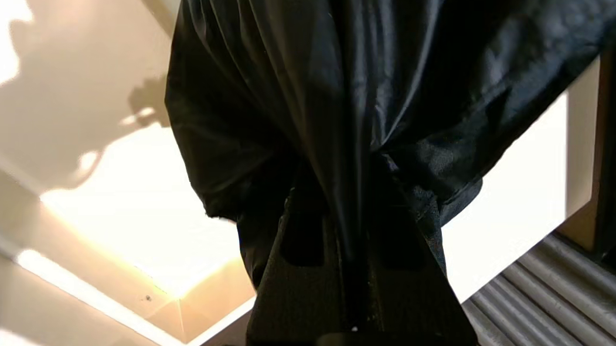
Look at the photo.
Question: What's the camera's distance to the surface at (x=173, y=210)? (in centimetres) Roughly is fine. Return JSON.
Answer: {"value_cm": 37}

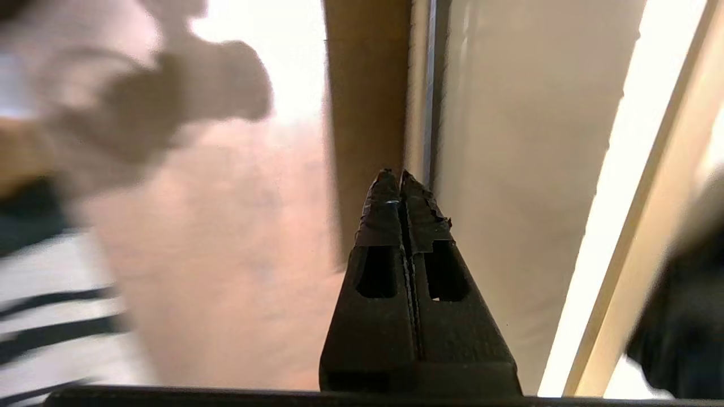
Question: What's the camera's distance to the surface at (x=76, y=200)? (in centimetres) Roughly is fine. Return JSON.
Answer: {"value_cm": 49}

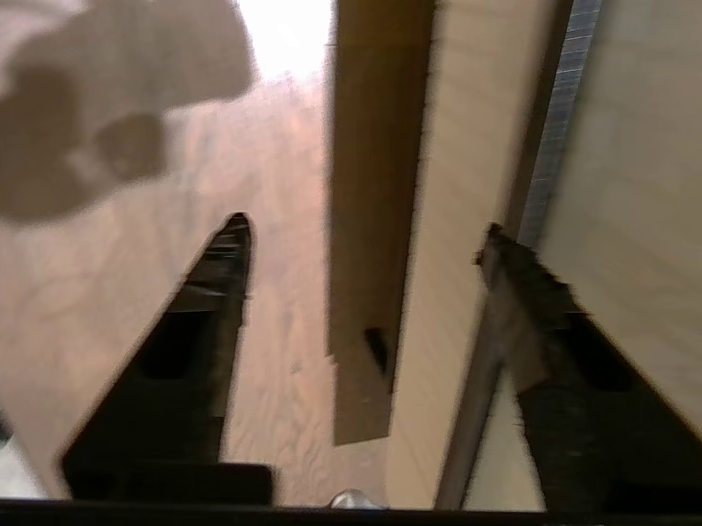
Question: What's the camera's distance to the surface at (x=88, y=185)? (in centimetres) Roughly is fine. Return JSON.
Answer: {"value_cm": 42}

